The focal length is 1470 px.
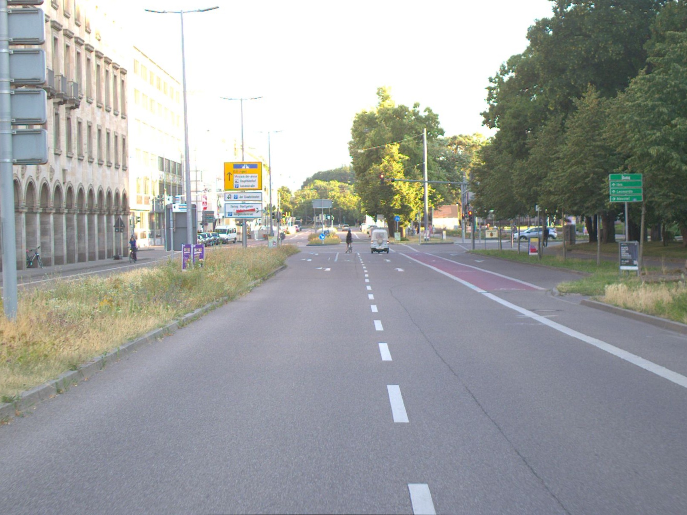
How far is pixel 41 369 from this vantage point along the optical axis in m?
14.8

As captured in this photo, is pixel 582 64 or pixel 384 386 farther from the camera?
pixel 582 64

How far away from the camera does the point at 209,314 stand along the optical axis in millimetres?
26642

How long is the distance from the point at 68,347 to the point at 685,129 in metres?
29.4

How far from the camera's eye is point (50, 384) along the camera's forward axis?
13639mm

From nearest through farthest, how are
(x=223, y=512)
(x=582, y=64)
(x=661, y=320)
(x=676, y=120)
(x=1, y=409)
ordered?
(x=223, y=512), (x=1, y=409), (x=661, y=320), (x=676, y=120), (x=582, y=64)

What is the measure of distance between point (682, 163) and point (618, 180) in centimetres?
975

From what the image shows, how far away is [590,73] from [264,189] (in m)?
17.5

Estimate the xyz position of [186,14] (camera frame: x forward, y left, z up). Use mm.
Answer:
(45532, 4849, 7477)

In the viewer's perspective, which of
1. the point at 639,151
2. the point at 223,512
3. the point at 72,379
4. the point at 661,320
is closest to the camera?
the point at 223,512

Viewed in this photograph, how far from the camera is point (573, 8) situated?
74.7m

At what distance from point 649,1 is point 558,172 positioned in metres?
9.50

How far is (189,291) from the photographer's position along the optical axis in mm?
27675

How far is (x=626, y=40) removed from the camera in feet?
235

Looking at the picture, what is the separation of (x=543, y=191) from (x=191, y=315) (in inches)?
2253

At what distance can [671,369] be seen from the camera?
57.5 feet

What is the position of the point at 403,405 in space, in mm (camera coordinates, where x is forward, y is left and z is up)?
(13503, -551, -1350)

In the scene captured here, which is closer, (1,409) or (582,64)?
(1,409)

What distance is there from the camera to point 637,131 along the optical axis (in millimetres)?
52137

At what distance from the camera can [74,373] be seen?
1488cm

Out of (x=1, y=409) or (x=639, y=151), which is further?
(x=639, y=151)

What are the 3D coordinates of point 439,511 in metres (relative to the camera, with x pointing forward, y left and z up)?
(8.31, -0.54, -1.42)

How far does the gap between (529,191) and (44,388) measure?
67.0m
